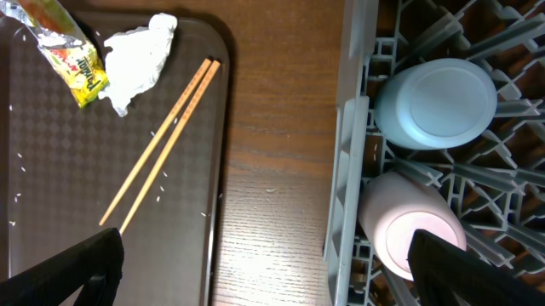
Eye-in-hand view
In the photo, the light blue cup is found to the right of the gripper.
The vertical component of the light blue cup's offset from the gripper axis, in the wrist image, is 3.0 cm up.
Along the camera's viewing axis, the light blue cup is 17.1 cm out.
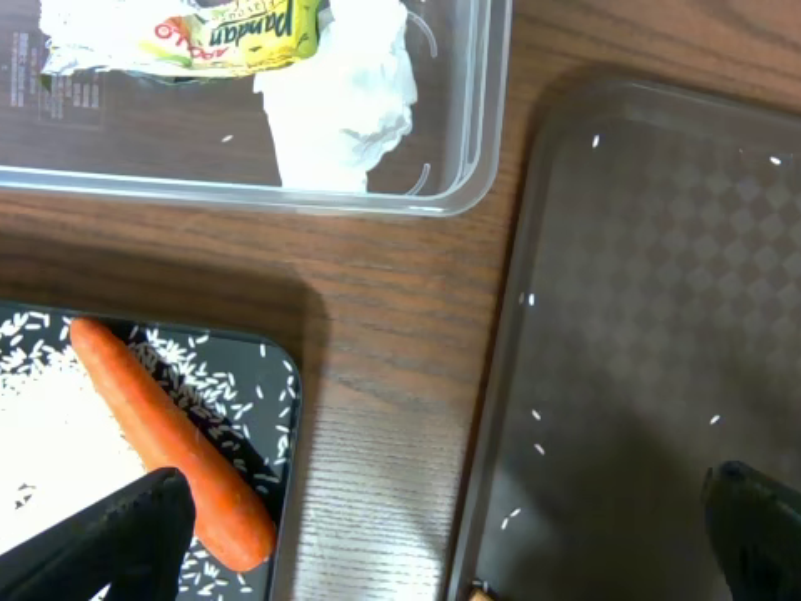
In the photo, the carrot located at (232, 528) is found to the left of the gripper.
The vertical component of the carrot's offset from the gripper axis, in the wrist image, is 12.9 cm down.
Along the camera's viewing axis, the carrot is 24.6 cm out.
